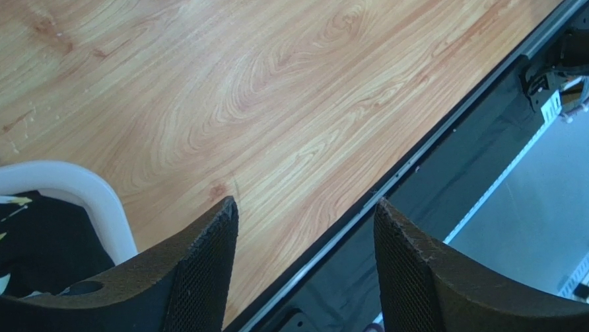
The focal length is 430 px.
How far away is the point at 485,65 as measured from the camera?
0.517m

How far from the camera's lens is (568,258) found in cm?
75.4

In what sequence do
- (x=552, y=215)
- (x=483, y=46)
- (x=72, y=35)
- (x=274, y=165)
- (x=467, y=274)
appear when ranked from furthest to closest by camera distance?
(x=552, y=215), (x=483, y=46), (x=274, y=165), (x=72, y=35), (x=467, y=274)

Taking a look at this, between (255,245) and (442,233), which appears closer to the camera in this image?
(255,245)

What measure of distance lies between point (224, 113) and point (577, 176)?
63.5 centimetres

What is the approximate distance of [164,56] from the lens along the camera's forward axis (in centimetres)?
32.2

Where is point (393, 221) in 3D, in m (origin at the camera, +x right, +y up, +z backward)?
(0.028, -0.016, -0.121)

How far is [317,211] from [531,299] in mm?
368

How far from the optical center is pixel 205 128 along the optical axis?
352mm

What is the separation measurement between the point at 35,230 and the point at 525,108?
587 millimetres

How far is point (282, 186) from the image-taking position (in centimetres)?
40.5

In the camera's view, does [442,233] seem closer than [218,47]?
No

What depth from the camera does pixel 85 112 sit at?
304 millimetres

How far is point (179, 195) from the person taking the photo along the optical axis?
1.164 ft

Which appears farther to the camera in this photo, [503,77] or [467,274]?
[503,77]

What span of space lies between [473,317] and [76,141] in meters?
0.306

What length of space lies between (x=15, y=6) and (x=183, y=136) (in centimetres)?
13.8

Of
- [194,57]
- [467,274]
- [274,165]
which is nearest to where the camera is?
[467,274]

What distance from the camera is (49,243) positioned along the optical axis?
0.188 metres

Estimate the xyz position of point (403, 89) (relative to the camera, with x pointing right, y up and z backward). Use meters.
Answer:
(0.118, 0.082, -0.456)

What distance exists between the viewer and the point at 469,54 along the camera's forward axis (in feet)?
1.632

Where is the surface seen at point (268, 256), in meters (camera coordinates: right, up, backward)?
(-0.025, -0.087, -0.416)

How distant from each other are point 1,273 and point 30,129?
5.82 inches
